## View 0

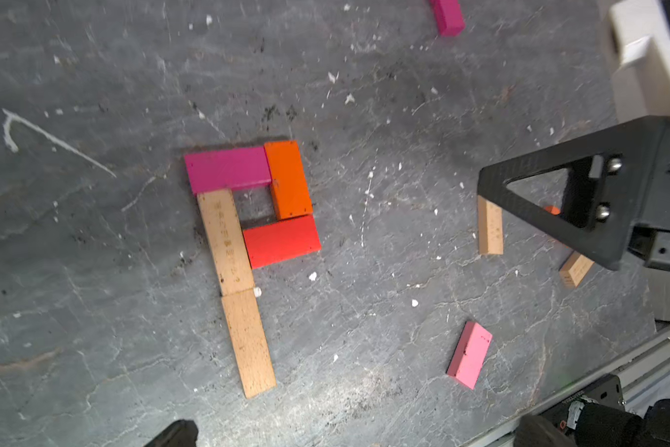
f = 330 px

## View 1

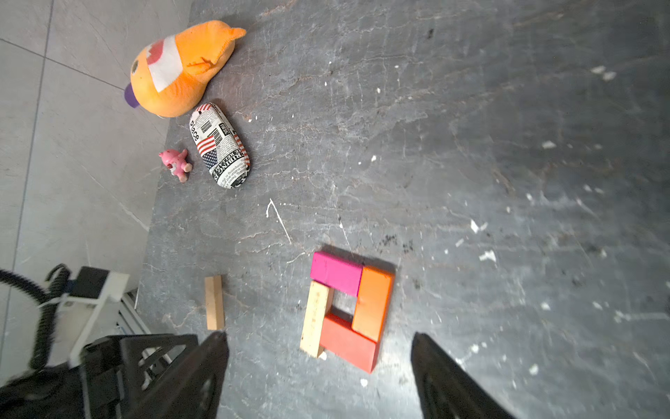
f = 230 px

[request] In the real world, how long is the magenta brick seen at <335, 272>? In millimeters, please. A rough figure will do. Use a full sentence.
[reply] The estimate for the length of the magenta brick seen at <335, 272> is 58 millimeters.
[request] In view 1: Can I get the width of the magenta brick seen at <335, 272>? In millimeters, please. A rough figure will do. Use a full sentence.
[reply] The width of the magenta brick seen at <335, 272> is 32 millimeters.
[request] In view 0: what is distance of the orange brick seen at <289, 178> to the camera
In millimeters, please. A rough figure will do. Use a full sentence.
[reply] In camera coordinates, the orange brick seen at <289, 178> has a depth of 278 millimeters.
